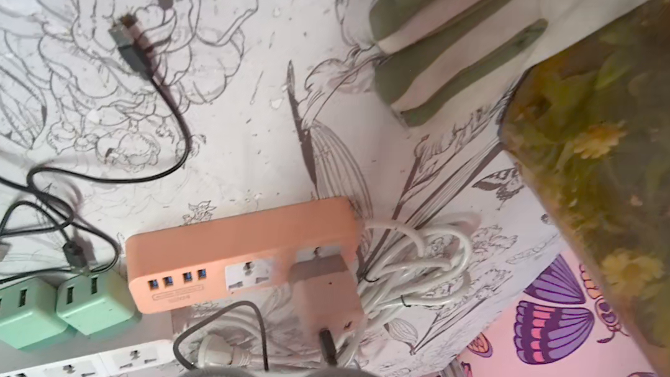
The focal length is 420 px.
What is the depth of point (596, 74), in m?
0.224
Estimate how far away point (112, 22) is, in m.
0.172
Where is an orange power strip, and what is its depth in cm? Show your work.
Pixel: (190, 264)
Edges: (128, 276), (359, 232)
Size in pixels = √((359 − 128)² + (276 − 232)²) = 235 px
Physical size ≈ 15.2 cm
Depth = focal length × physical size ÷ size in pixels = 420 × 15.2 ÷ 235 = 27.2 cm
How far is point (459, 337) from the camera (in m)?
0.688
